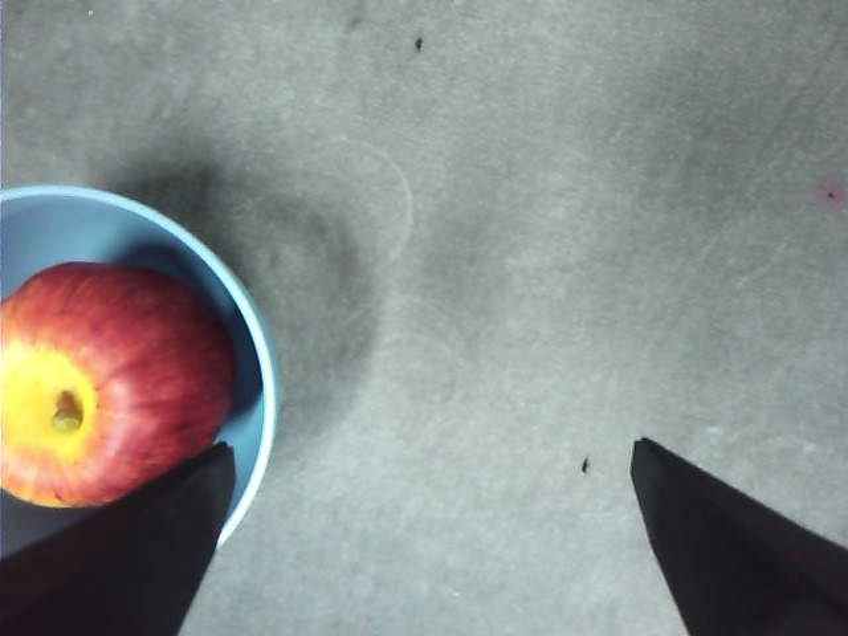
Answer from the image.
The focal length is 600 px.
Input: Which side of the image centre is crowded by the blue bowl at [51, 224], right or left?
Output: Left
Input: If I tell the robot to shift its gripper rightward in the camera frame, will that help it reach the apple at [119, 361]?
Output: No
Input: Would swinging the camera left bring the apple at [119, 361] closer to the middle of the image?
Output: Yes
